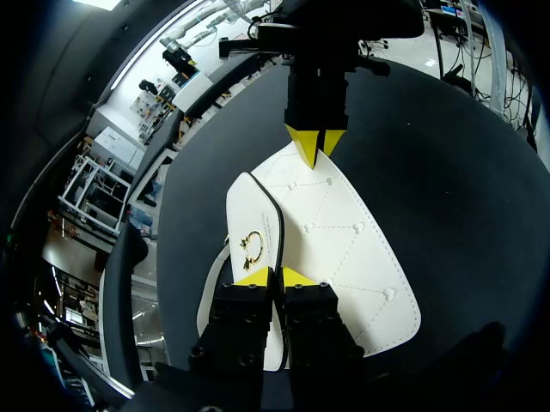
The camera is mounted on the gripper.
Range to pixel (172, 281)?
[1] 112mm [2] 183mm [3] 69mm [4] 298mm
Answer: 4
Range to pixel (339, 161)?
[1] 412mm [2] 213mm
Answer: 2
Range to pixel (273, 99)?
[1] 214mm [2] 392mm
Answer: 2
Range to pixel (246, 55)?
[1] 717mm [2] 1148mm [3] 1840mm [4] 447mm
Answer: 2
